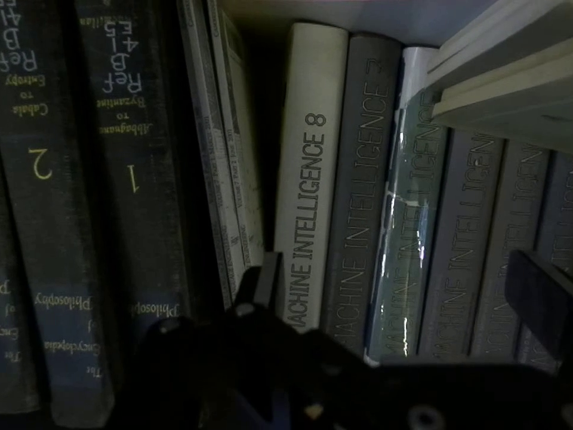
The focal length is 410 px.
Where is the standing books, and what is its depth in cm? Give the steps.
Pixel: (460, 227)
Edges: (436, 243), (485, 251)
Size in pixels = √((485 - 436)² + (251 - 243)²) = 50 px
True size ≈ 4.1 cm
Distance = focal length × true size / size in pixels = 410 × 4.1 / 50 = 33.6 cm
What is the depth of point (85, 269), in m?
0.229
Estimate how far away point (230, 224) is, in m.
0.270
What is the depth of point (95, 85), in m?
0.224
